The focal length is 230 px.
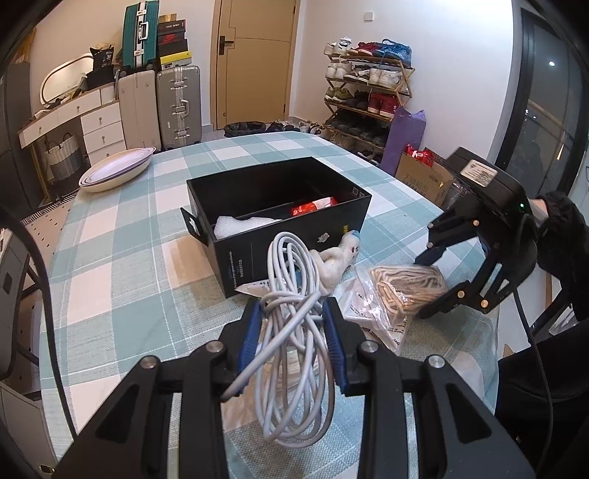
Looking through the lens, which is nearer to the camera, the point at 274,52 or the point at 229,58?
the point at 229,58

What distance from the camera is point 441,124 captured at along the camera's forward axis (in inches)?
43.03

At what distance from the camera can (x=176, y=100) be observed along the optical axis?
1.276 meters

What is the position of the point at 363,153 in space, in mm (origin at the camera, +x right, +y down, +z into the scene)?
(532, -688, 1555)

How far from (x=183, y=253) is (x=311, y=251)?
0.492 ft

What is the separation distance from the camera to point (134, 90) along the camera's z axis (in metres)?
1.032

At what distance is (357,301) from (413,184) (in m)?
1.238

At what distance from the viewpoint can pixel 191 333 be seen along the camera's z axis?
17.7 centimetres

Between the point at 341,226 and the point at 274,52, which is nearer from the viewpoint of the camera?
the point at 341,226

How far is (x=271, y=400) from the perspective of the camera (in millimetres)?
98

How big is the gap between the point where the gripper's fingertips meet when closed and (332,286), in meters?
0.088

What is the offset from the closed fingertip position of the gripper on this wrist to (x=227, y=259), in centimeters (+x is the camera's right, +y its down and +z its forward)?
(-5.3, -2.3, 4.8)

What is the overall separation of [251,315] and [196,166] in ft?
1.390

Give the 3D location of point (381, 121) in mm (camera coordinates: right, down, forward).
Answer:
(667, -934, 1429)

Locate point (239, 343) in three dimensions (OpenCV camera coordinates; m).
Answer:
(-0.021, 0.038, 0.080)

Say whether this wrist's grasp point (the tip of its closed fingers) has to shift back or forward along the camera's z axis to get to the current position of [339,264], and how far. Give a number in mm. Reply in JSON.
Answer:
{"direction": "forward", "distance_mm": 87}

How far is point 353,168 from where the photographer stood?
482mm

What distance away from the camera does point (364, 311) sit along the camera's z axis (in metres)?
0.191

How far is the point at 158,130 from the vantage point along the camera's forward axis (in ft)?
4.476

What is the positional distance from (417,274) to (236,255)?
0.187 meters

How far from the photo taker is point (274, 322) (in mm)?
107

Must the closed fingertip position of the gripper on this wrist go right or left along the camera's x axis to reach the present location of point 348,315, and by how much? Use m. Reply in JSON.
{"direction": "right", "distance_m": 0.049}

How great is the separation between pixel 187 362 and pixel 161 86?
6.113ft

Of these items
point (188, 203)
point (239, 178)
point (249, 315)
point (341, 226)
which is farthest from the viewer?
point (188, 203)

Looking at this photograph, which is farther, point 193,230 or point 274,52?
point 274,52

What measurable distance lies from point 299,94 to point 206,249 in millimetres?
2610

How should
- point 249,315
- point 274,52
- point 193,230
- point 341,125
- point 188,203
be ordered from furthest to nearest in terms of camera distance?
point 274,52, point 341,125, point 188,203, point 193,230, point 249,315
